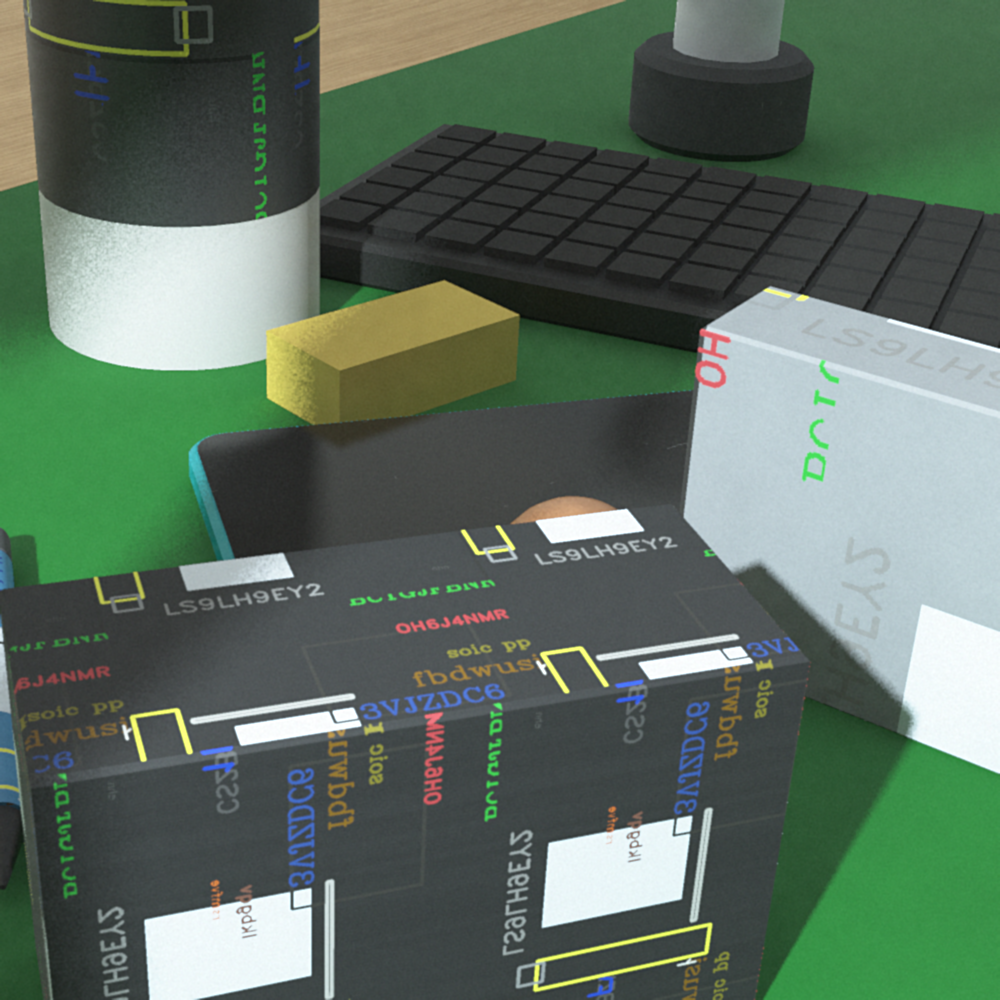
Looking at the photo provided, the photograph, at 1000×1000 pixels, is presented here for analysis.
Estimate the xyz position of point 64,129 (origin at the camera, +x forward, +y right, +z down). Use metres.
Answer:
(0.432, -0.110, -0.094)

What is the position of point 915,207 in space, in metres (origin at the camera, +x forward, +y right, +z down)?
(0.553, 0.135, -0.095)

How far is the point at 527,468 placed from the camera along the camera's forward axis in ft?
1.304

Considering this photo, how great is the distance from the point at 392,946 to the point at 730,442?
0.132 m

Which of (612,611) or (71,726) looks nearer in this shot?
(71,726)

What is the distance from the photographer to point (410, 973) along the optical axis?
231 millimetres

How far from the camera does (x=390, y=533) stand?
368 mm

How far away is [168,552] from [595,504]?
0.100 m

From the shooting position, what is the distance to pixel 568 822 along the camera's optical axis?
0.746ft

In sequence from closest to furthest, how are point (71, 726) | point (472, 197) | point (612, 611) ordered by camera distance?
point (71, 726)
point (612, 611)
point (472, 197)

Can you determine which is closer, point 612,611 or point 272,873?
point 272,873

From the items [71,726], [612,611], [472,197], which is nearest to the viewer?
[71,726]

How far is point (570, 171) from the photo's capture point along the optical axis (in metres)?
0.572

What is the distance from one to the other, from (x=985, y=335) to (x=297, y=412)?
18.6 cm

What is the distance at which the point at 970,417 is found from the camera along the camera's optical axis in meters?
0.292

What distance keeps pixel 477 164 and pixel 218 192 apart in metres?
0.154

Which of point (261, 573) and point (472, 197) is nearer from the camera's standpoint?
point (261, 573)

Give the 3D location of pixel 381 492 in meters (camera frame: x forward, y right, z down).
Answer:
(0.384, -0.027, -0.002)

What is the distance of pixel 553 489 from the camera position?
0.389 m

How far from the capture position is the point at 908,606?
0.313 metres

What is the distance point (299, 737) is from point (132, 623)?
3.4 cm

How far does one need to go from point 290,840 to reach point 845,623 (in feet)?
0.473

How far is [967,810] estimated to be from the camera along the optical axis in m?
0.307
